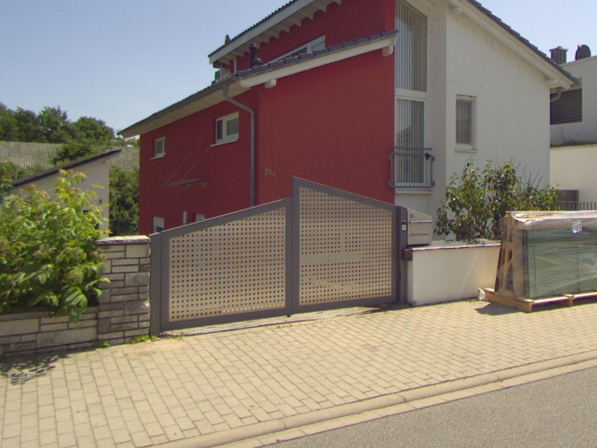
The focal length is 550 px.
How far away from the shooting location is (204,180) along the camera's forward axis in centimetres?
1368

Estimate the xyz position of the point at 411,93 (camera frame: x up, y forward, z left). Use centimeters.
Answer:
(294, 1264, -265)

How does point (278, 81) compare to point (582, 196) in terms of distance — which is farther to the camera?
point (582, 196)

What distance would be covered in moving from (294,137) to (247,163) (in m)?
1.08

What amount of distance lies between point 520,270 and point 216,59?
16.8 meters

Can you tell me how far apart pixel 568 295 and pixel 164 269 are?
5261mm

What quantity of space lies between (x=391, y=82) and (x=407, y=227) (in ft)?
19.5

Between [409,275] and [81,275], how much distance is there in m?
3.88

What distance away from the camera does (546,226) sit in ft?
24.3

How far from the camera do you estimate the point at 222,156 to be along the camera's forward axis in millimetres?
12574

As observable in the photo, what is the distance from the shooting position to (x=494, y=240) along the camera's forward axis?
7870mm

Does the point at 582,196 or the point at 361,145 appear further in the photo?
the point at 582,196

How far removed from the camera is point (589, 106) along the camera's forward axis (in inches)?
811

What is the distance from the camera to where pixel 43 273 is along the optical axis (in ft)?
16.6

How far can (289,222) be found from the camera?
255 inches

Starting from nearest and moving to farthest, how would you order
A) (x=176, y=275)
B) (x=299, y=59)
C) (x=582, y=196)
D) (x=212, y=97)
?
(x=176, y=275), (x=299, y=59), (x=212, y=97), (x=582, y=196)

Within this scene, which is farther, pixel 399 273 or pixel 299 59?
pixel 299 59

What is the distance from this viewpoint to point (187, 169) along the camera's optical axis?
1507 cm

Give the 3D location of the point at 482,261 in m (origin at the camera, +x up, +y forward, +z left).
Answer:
(-0.53, 7.77, -2.64)

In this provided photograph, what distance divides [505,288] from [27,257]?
554cm

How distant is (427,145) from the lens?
41.6 ft

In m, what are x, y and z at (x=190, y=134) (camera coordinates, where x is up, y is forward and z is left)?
(2.27, 14.72, 2.82)

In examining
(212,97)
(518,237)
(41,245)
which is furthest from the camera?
(212,97)
